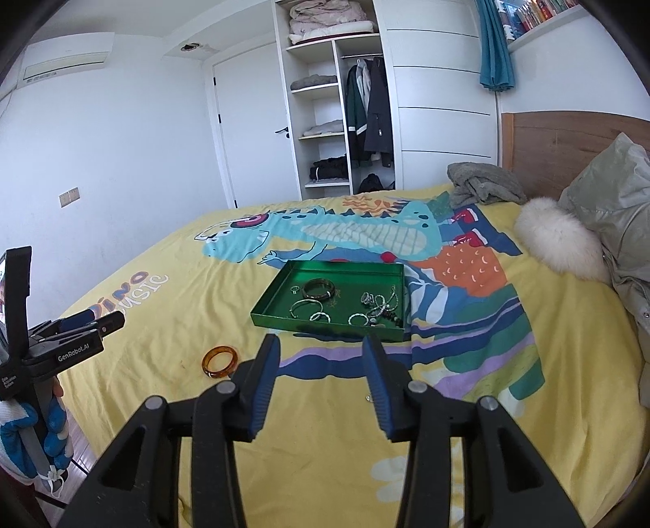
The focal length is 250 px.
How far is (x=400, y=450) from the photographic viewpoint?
248 mm

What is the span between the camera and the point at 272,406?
1.121 feet

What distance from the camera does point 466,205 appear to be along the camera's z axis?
78.7 cm

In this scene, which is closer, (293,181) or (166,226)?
(166,226)

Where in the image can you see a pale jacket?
(618, 228)

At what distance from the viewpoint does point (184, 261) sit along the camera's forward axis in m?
0.83

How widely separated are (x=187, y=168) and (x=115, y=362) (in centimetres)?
222.0

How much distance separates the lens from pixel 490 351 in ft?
1.07

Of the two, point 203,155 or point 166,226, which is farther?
point 203,155

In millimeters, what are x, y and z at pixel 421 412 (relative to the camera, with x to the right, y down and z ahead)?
(31, 43, 64)

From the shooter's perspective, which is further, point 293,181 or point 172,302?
point 293,181

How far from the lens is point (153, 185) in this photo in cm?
168.7

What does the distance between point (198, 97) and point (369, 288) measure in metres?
2.74

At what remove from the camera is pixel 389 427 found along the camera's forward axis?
0.07 m

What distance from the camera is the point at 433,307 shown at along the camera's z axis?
0.46m

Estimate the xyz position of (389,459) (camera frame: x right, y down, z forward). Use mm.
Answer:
(85, 233, 240)

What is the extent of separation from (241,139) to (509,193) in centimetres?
244.4

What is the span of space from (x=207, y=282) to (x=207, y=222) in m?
0.75
